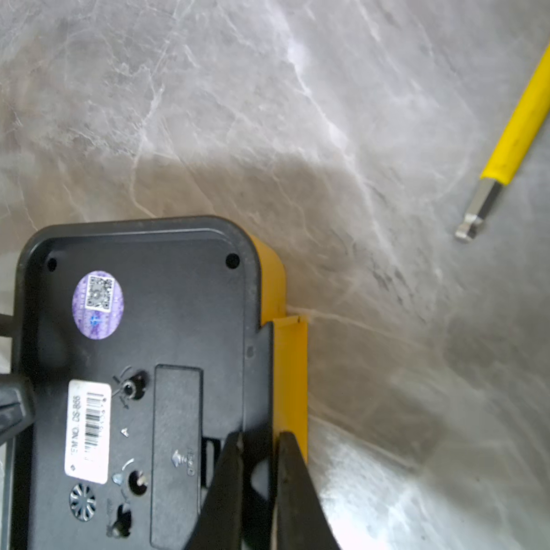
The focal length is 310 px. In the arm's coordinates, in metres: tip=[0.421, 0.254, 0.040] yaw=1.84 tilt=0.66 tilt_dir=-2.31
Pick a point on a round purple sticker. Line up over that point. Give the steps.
Round purple sticker: pixel (99, 304)
Spot straight below the gripper: (291, 413)
Offset right in the picture ~ -0.058 m
Offset up in the picture ~ 0.041 m
Picture right, in the arm's axes = (cos(yaw), sin(yaw)) = (cos(1.84), sin(1.84)) = (-0.266, 0.964)
Picture up, in the arm's axes = (-sin(yaw), cos(yaw)) = (-0.964, -0.266)
Move = offset right * picture right + offset up * picture up = -0.058 * (-0.266, 0.964) + 0.041 * (-0.964, -0.266) = (-0.024, -0.067) m
Goal = tip + move = (0.421, 0.254) + (-0.024, -0.067) = (0.397, 0.187) m
Length of the move = sqrt((-0.024)**2 + (-0.067)**2) = 0.071 m
Lined up before moving (within 0.02 m)? 0.071 >= 0.02, so no
